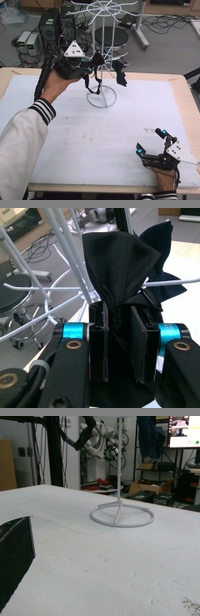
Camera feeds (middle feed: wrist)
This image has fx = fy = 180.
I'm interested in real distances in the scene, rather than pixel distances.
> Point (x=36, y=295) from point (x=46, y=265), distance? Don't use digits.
Four hundred eighty-six millimetres
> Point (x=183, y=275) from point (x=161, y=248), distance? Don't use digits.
Three hundred twenty-four millimetres
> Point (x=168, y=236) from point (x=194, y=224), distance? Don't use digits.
Two thousand eight millimetres
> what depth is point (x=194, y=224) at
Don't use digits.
One thousand seven hundred eighty-nine millimetres
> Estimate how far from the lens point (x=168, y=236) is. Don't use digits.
One hundred fifty-eight millimetres
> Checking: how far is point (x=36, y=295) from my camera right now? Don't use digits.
One thousand six hundred seventy-nine millimetres
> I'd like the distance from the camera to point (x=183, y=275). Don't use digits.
Four hundred forty-eight millimetres
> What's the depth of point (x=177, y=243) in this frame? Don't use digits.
Five hundred seventy-four millimetres
